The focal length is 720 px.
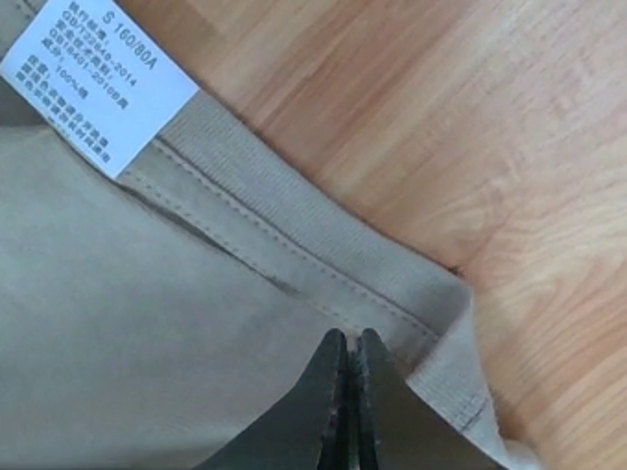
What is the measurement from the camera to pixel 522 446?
0.601 feet

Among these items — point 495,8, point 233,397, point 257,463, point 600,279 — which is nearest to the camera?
point 257,463

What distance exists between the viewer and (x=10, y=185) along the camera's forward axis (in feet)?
0.54

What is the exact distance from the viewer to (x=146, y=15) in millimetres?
145

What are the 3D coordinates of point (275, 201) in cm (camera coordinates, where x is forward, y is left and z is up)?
(15.9, 0.8, 0.7)

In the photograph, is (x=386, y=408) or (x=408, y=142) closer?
(x=386, y=408)

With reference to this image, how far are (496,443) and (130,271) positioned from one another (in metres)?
0.10

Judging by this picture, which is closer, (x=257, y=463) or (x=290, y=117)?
(x=257, y=463)

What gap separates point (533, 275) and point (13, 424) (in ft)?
0.46

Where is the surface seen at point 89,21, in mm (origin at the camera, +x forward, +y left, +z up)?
(145, 44, 42)

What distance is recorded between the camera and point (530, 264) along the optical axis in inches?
6.35

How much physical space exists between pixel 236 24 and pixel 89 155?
1.69 inches

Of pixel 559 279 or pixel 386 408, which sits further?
pixel 559 279

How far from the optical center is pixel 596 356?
0.17 metres

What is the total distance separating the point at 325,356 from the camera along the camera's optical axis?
5.03 inches

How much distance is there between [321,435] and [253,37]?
8.6 cm

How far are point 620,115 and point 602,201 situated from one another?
0.064 feet

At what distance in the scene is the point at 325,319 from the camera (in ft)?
0.56

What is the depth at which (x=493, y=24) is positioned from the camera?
0.14 meters

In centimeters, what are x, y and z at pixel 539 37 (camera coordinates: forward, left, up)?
(14.1, -4.5, 3.9)

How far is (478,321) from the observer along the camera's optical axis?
0.553ft

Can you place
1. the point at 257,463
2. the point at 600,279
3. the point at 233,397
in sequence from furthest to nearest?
the point at 233,397, the point at 600,279, the point at 257,463
